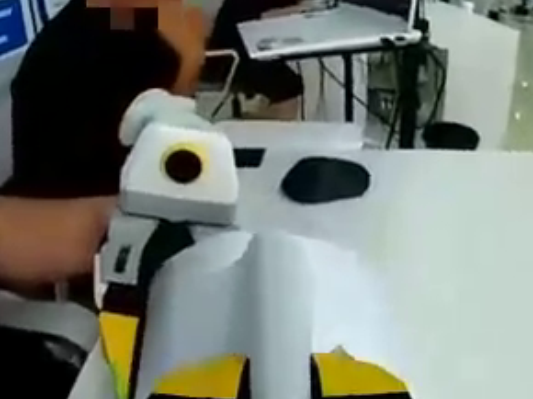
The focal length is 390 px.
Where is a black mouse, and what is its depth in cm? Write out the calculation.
Pixel: (318, 181)
Opposite edges: (282, 180), (370, 180)
Span in pixels = 370 - 282 = 88 px
True span ~ 10.3 cm
Distance from the camera = focal length * true span / span in pixels = 390 * 10.3 / 88 = 45.6 cm
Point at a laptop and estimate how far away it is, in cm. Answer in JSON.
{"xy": [375, 10], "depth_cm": 63.2}
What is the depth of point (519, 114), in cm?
264.8
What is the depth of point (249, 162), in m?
0.515
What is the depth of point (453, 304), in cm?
28.6
